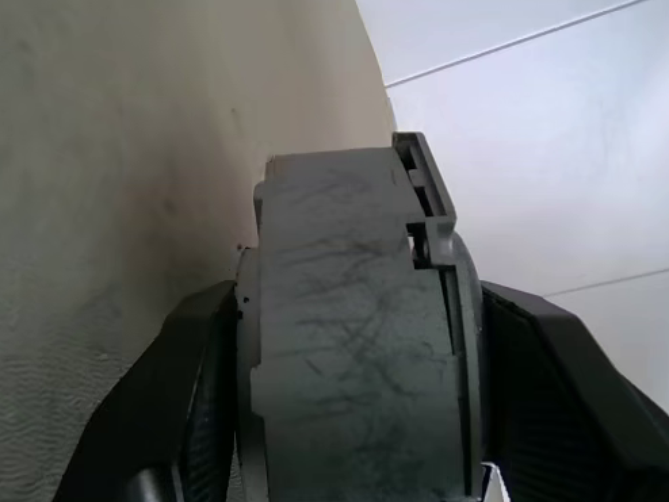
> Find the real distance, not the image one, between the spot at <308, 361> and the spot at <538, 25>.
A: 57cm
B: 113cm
A
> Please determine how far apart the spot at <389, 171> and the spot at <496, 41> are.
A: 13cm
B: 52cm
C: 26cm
B
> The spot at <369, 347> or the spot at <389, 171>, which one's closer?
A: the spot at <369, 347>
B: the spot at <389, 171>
A
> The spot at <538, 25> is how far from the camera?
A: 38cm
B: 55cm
B
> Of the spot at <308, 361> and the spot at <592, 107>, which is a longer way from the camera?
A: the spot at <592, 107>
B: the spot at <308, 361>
A
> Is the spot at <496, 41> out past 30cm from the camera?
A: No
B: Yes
B
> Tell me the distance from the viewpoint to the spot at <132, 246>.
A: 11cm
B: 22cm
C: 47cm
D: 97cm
A
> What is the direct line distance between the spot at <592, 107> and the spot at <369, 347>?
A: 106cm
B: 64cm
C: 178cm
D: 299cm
B
